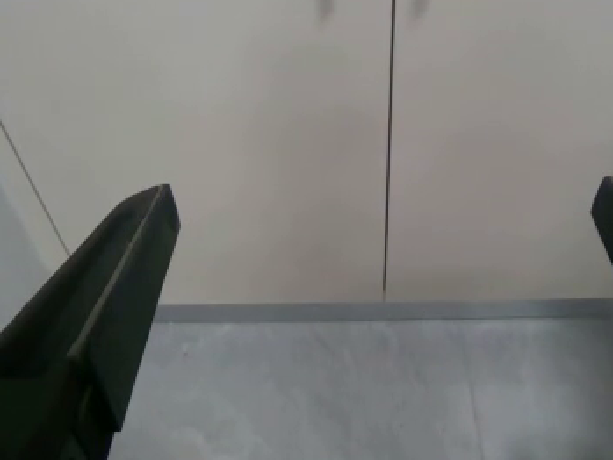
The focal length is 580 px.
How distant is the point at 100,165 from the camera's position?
611 millimetres

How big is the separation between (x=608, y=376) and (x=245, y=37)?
2.214ft

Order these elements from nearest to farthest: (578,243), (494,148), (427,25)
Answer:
(427,25) < (494,148) < (578,243)

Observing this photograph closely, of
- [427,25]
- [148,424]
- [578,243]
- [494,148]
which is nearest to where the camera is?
[427,25]

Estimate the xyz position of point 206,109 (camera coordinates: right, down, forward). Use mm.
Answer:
(-96, -117, 556)

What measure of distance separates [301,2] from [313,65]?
0.059 m

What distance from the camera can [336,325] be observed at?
0.877 meters

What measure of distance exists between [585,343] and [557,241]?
241mm

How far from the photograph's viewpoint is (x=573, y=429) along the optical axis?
0.730 meters

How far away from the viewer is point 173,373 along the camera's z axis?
82.4 centimetres

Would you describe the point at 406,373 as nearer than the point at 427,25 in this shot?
No

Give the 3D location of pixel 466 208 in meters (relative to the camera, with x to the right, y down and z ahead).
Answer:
(0.182, -0.026, 0.639)

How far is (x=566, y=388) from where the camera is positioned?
0.774 meters

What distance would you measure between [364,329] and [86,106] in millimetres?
509

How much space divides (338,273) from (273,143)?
0.707 ft

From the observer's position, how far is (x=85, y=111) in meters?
0.563

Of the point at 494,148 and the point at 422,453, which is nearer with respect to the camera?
the point at 494,148

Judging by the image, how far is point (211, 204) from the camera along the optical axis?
645 mm

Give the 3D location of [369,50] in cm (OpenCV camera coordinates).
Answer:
(5.7, -16.2, 50.5)

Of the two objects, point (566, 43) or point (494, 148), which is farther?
point (494, 148)

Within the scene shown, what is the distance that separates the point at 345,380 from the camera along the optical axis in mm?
807

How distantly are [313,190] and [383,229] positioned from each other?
10.1 centimetres

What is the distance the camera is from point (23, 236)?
0.691 meters
